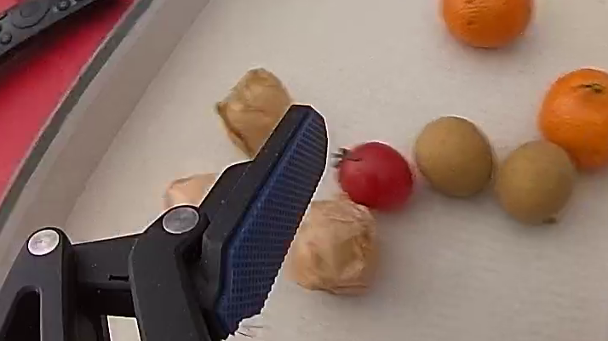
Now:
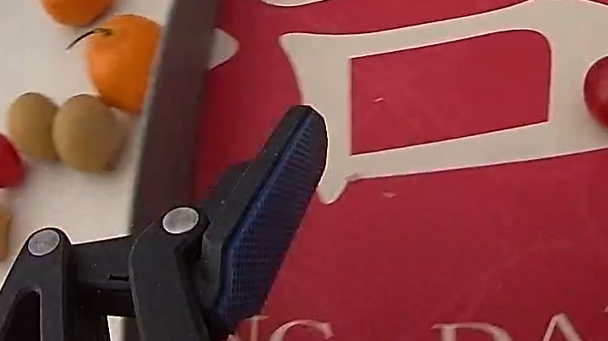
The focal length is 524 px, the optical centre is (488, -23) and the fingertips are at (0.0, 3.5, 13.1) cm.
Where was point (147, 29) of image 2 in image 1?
out of view
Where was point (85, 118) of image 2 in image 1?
[551, 170]
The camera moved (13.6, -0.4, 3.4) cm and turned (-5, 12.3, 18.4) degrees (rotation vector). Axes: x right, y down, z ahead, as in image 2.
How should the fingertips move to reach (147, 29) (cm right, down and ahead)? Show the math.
Same point in image 1: out of view, so can't triangulate
Depth: about 15.3 cm
Right of the camera: about -11.8 cm
Down from the camera: about 1.8 cm
Offset = (right, down, depth) - fingertips = (-11.8, 1.8, 15.3) - (0.0, 3.5, 13.1) = (-11.8, -1.7, 2.2) cm
Would the fingertips close on that exact spot? no
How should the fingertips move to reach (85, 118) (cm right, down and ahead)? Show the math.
Same point in image 1: (551, 170)
Lens distortion: too large to triangulate
Depth: about 12.9 cm
Right of the camera: about -13.1 cm
Down from the camera: about 4.6 cm
Offset = (right, down, depth) - fingertips = (-13.1, 4.6, 12.9) - (0.0, 3.5, 13.1) = (-13.1, 1.1, -0.2) cm
Would the fingertips close on that exact spot? no
